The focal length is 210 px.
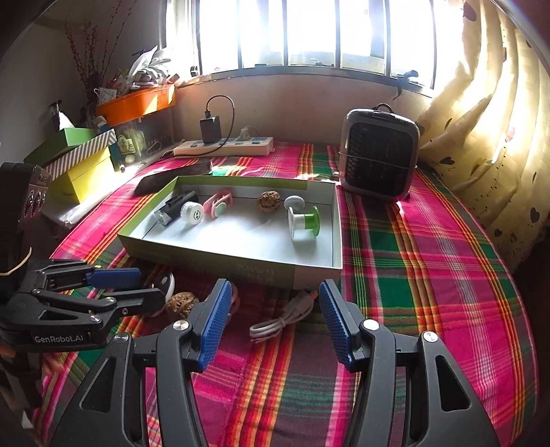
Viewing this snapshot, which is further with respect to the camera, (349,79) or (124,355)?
(349,79)

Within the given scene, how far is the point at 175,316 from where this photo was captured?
0.147 meters

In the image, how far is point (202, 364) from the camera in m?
0.063

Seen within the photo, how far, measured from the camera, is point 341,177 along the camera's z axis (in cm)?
30.8

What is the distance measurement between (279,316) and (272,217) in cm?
13.6

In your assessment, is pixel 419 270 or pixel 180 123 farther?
pixel 180 123

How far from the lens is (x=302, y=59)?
44.6 centimetres

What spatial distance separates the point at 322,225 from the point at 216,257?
0.136m

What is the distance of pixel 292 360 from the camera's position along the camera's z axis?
0.446 ft

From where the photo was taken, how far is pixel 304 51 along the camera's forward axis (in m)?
0.432

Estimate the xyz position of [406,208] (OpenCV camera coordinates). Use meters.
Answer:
(0.211, -0.036, 0.286)

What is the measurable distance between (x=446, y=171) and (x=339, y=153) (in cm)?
41.7

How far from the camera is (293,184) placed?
0.276m

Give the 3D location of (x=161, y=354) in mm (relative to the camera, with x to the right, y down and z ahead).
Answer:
(-39, 43, 57)

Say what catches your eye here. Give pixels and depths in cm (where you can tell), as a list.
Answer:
- green spool [304, 220]: 21.6 cm
- orange tray [138, 101]: 40.6 cm
- walnut [180, 304]: 14.9 cm
- small grey heater [378, 155]: 25.5 cm
- shallow green-sided box [220, 253]
- white cable [282, 318]

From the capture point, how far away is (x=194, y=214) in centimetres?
25.1

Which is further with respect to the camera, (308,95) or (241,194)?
(308,95)

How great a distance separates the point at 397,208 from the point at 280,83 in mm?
446
